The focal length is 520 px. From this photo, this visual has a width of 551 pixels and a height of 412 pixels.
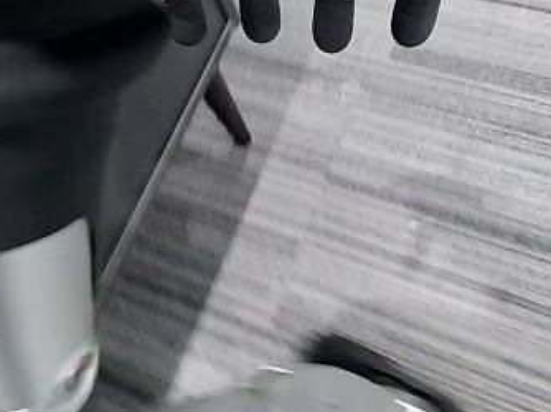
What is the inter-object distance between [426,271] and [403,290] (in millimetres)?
36

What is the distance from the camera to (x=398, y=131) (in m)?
0.66

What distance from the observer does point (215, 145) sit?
70.6 cm

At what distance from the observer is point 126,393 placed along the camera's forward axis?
0.64m

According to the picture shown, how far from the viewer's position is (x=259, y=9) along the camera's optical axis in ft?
0.56

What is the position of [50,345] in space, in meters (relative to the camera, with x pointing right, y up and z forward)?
(-0.034, -0.021, 0.083)

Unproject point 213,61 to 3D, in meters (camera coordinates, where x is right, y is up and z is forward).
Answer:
(-0.058, 0.136, 0.483)

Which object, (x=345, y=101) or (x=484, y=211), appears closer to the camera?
(x=484, y=211)

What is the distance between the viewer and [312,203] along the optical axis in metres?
0.66

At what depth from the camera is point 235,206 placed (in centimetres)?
67.6

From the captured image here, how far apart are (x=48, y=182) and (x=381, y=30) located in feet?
2.30

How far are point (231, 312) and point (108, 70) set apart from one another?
0.59 meters

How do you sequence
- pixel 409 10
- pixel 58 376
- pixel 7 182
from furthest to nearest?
pixel 409 10
pixel 58 376
pixel 7 182

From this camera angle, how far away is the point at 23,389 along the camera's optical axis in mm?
84

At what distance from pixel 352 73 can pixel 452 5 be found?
0.562 ft

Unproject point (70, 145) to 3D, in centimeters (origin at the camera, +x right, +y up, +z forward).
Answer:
(-2.7, 0.8, 7.1)

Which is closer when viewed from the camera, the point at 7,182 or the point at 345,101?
the point at 7,182

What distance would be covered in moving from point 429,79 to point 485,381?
0.37 metres

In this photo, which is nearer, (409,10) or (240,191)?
(409,10)

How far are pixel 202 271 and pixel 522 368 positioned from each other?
1.236ft

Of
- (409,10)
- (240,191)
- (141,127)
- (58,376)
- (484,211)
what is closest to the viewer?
(58,376)

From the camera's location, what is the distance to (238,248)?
2.166 feet

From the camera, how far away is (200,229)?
2.219 ft
